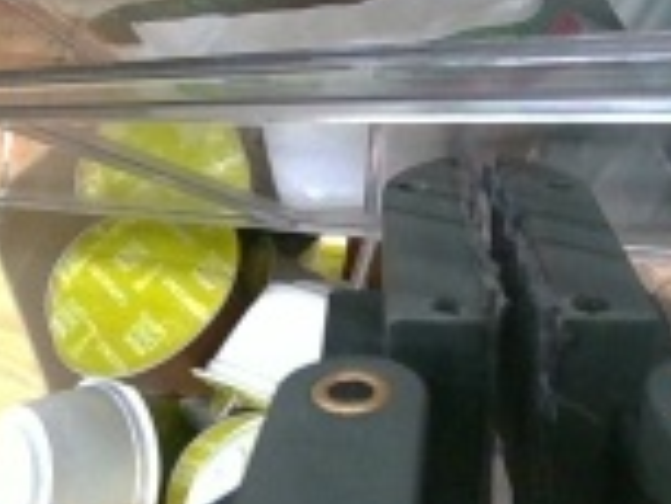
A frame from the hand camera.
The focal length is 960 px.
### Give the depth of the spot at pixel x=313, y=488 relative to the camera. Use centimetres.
Somewhere near 6.3 centimetres.

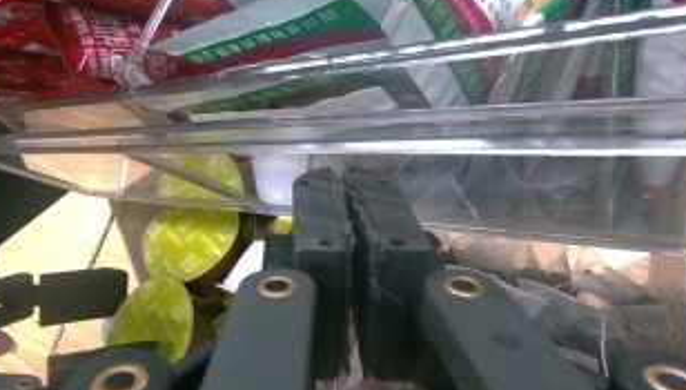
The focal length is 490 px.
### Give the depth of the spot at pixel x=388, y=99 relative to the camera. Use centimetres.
Somewhere near 10.6 centimetres.

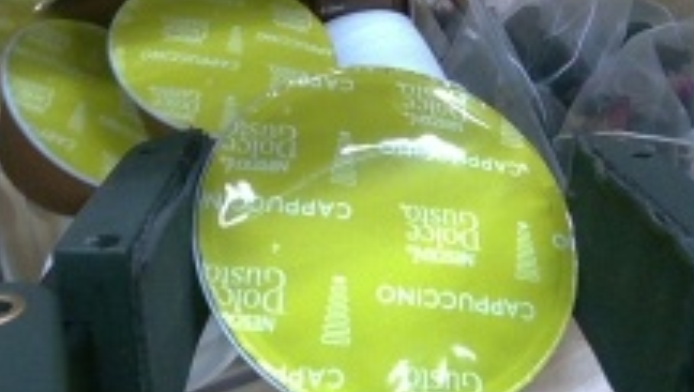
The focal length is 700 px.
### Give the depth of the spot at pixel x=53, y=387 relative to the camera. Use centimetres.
Somewhere near 5.9 centimetres.

